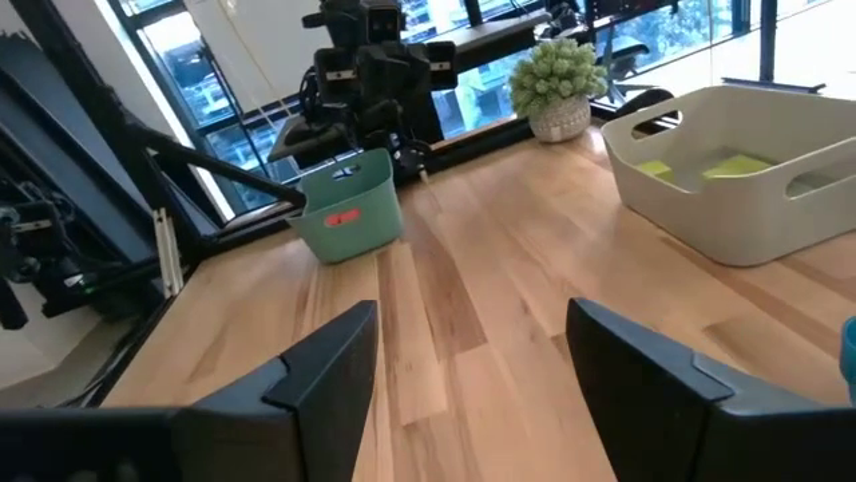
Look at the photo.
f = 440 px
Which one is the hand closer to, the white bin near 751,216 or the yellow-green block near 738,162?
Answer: The white bin.
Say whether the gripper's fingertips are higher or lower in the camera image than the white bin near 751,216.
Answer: Lower.
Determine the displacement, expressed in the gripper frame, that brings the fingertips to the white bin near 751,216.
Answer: Right by 21.0 cm, then down by 3.4 cm, then forward by 19.5 cm.
